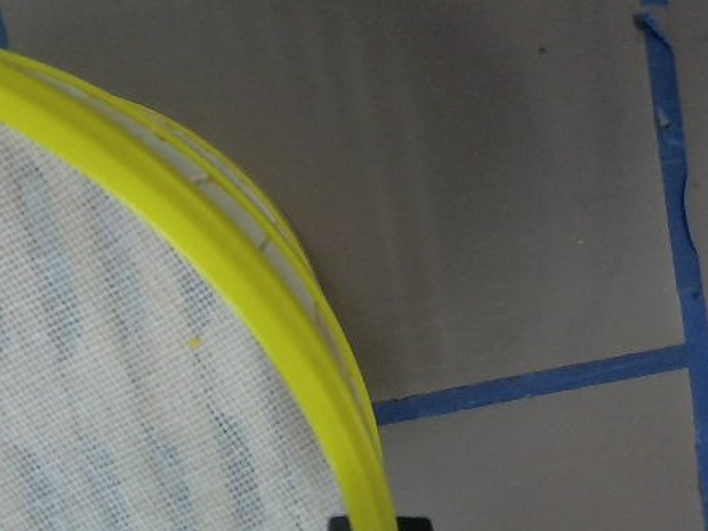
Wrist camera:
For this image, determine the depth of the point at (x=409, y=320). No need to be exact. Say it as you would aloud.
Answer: Twelve inches
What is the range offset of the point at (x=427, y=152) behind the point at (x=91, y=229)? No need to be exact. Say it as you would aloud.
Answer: Five inches
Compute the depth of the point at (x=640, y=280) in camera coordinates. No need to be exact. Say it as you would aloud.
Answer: Twelve inches
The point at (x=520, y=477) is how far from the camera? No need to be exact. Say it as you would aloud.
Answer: Twelve inches
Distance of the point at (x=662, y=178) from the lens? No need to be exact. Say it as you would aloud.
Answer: Eleven inches
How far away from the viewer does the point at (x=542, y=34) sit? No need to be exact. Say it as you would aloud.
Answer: Eleven inches
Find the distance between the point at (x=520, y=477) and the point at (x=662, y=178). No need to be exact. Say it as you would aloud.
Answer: Five inches
